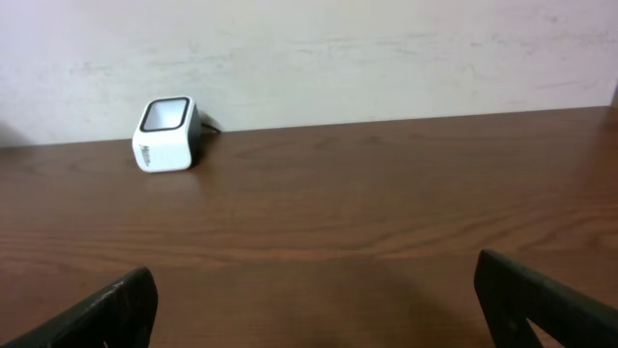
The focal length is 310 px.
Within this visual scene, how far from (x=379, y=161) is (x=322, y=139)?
0.124 m

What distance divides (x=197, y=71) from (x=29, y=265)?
0.370m

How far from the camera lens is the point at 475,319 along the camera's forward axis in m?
0.256

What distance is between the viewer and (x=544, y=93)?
1.874 ft

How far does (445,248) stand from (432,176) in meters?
0.141

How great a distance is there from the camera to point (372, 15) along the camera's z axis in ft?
1.654

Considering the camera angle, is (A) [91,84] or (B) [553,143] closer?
(B) [553,143]

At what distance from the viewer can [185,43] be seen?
1.734 feet

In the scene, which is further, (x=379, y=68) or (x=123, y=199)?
(x=379, y=68)

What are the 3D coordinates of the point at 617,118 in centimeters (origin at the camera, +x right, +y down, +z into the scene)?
(55.4, -9.6, 55.3)

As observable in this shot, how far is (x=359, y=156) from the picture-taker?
50.3cm

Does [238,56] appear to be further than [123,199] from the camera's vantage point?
Yes

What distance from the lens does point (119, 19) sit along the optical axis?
51.1cm

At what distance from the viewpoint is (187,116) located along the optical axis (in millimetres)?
500

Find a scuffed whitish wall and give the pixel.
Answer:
(386, 48)

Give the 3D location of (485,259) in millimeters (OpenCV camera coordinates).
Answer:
(50, 24, 86)

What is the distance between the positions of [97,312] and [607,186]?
21.17 inches

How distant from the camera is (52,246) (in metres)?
0.371
